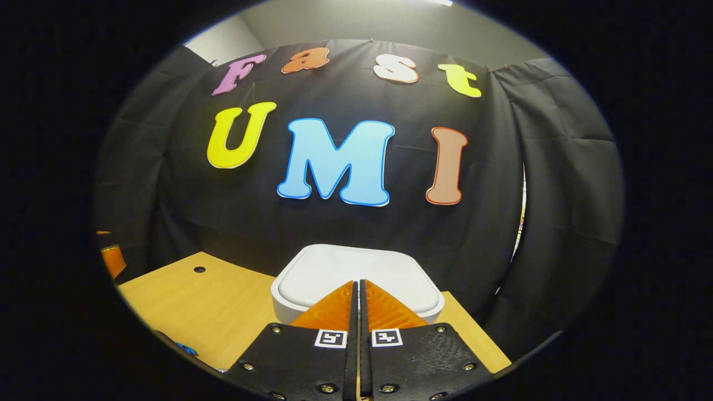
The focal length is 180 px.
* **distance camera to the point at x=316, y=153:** 50.4 centimeters
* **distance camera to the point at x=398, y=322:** 8.1 centimeters
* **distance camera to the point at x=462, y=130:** 51.6 centimeters
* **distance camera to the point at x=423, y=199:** 54.6 centimeters
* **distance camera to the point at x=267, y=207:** 53.5 centimeters
